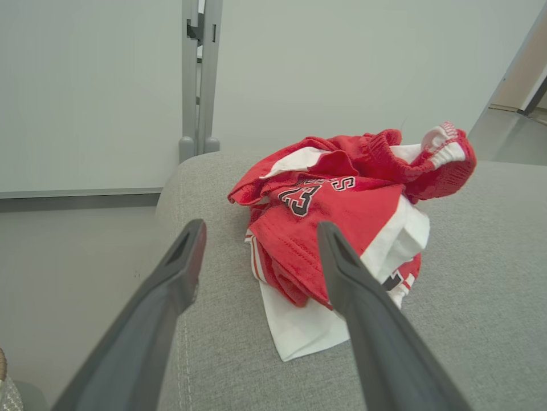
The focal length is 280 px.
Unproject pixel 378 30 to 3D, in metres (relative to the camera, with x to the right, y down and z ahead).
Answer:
(0.259, -0.434, 0.705)

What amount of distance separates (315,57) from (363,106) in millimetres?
218

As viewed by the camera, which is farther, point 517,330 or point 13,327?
point 13,327

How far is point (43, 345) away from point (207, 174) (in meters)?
0.439

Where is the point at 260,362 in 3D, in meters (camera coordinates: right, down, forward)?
(-0.009, 0.112, 0.198)

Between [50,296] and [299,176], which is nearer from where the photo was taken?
[299,176]

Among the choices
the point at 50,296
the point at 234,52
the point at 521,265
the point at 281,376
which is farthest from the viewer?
the point at 234,52

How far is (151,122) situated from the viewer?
2.159 feet

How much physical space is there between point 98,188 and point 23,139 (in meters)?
0.197

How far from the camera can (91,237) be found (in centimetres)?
66.5

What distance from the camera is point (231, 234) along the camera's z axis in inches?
11.56

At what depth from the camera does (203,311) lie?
0.232m

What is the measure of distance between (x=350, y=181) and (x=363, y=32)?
64.7cm

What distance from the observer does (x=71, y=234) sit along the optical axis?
0.660 metres

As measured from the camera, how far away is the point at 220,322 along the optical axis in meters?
0.223

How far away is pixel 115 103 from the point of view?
1.988 feet

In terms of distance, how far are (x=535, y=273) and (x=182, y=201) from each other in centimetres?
41.3

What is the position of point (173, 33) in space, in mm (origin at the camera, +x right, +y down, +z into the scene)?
(-211, -364, 569)

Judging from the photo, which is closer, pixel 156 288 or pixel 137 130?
pixel 156 288

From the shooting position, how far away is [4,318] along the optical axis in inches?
18.63

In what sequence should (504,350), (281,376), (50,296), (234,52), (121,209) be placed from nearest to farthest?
(281,376)
(504,350)
(50,296)
(234,52)
(121,209)

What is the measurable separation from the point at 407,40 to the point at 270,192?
74.2 centimetres

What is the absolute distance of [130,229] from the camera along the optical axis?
71.3 centimetres
